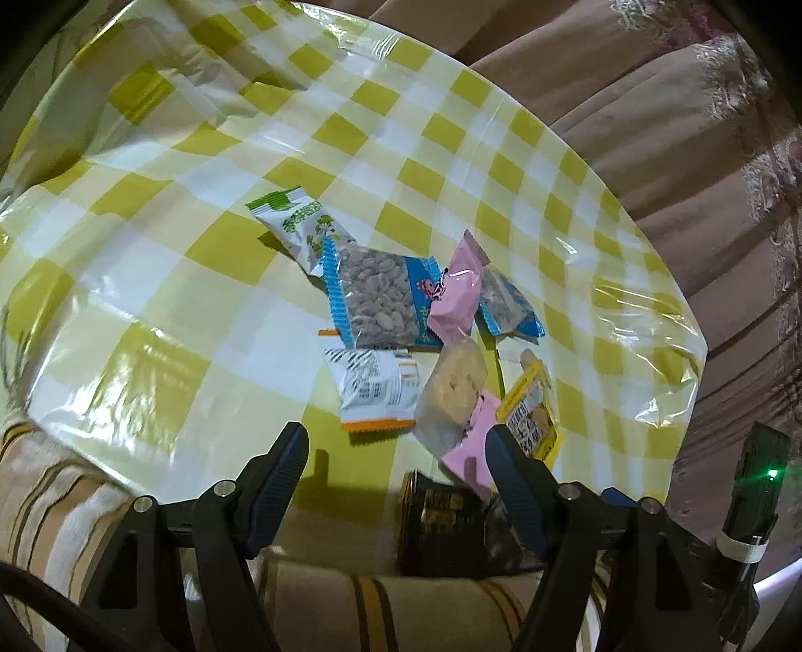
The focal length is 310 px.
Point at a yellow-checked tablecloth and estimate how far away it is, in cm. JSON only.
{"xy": [151, 301], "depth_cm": 13.5}
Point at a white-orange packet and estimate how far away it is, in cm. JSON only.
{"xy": [376, 389], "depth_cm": 15.8}
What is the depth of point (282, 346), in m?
0.167
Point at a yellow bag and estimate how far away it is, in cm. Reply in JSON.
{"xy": [532, 422], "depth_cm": 20.8}
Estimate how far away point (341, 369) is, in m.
0.163
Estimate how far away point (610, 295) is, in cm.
38.9
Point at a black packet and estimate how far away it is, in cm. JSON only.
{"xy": [441, 522], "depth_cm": 14.9}
